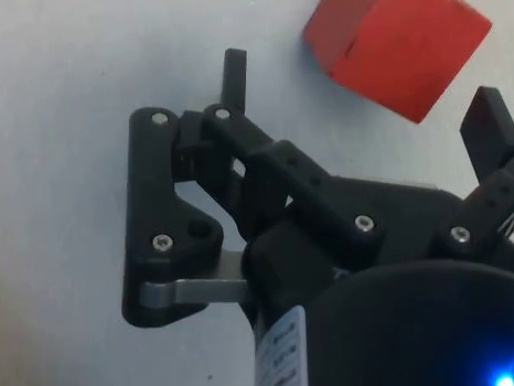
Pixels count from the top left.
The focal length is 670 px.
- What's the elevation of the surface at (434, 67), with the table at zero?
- approx. 5.6 cm
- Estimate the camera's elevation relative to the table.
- approx. 28.3 cm
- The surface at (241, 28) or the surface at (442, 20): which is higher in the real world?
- the surface at (442, 20)
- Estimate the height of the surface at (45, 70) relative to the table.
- approx. 0.0 cm
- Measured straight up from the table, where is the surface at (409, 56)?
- approx. 5.6 cm
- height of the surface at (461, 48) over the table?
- approx. 5.6 cm
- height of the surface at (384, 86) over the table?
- approx. 5.6 cm
